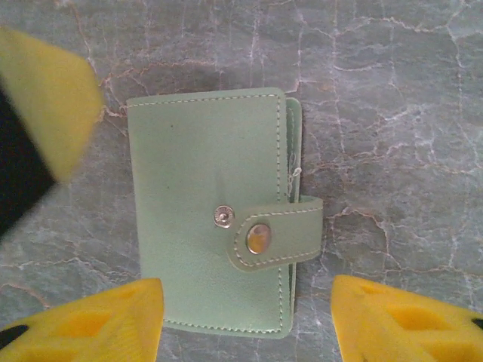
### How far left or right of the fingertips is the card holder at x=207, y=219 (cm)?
1.6 cm to the left

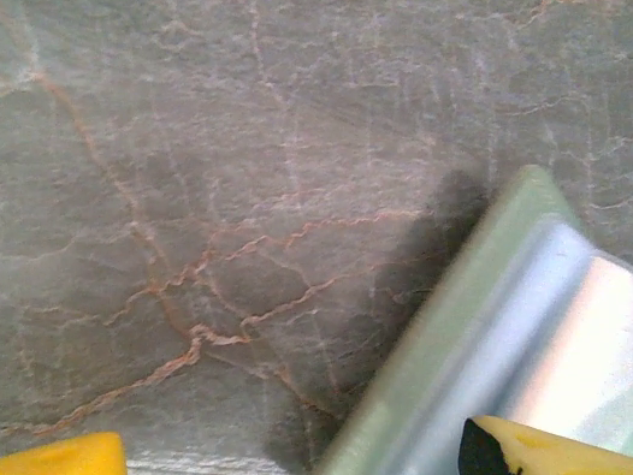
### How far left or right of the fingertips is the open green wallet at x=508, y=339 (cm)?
5.5 cm to the right

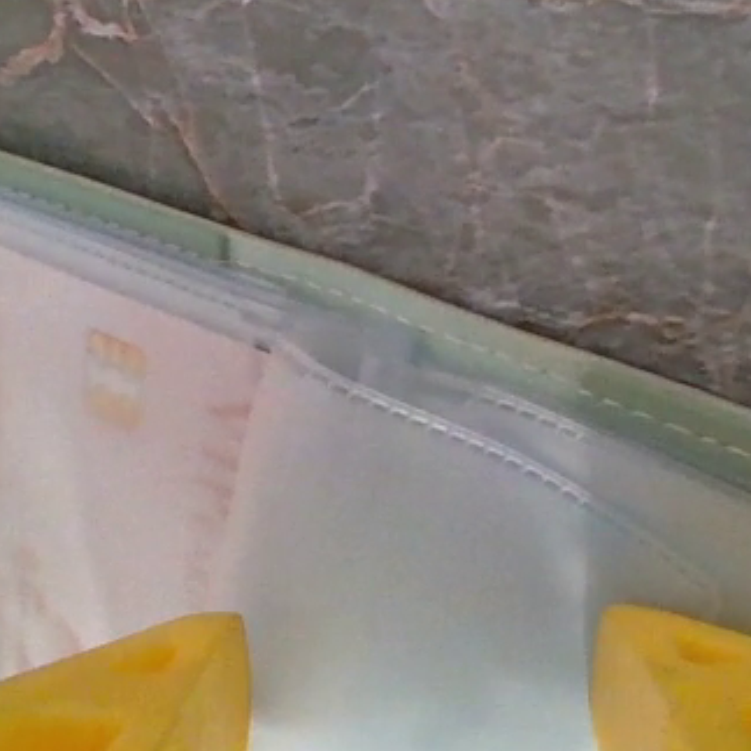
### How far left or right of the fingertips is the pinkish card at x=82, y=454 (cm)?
4.4 cm to the left

